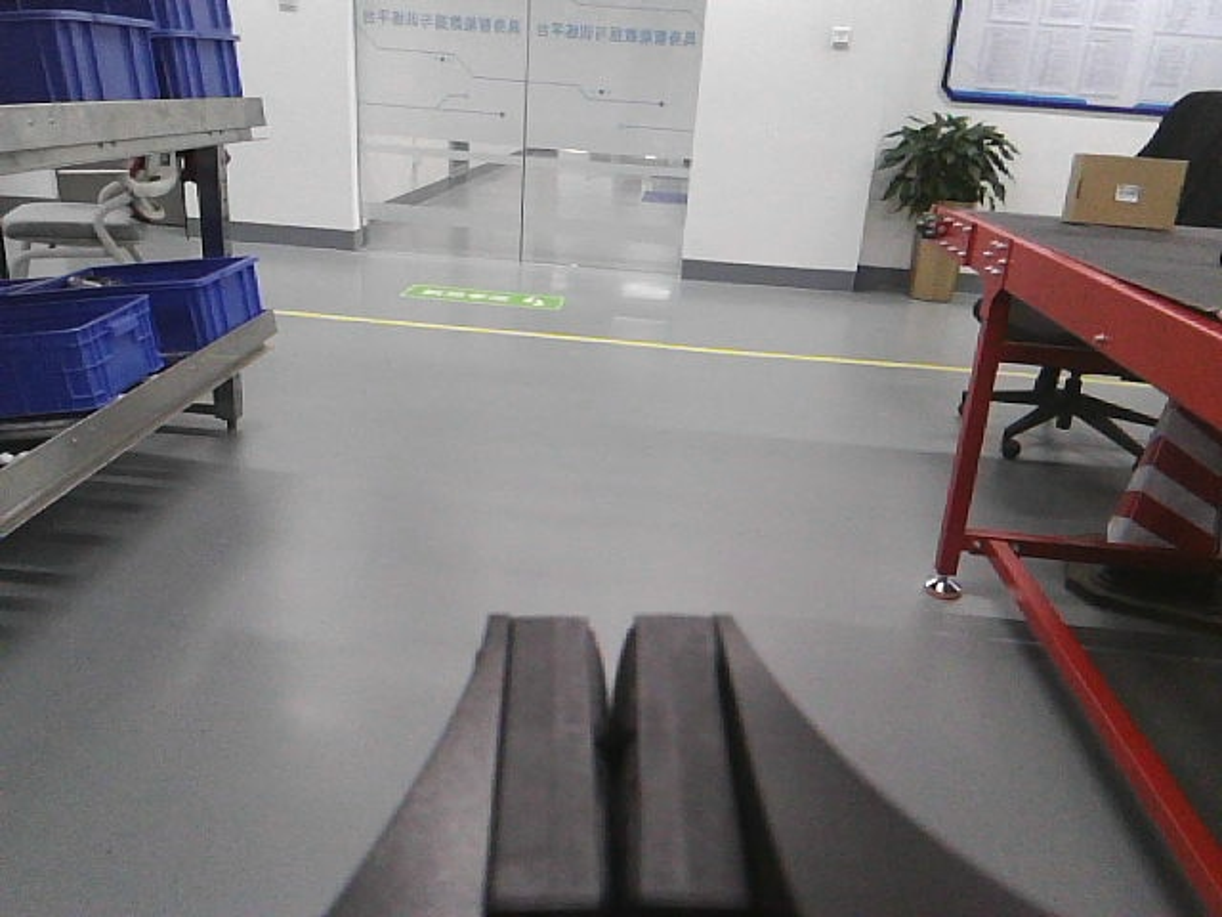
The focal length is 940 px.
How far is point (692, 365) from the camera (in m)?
3.580
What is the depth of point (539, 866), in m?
0.078
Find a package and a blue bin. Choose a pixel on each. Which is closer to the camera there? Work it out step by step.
Package: at (1114, 190), depth ≈ 213.8 cm
Blue bin: at (73, 354), depth ≈ 178.9 cm
Depths: 178.9 < 213.8
Answer: blue bin
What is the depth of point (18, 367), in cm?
178.7
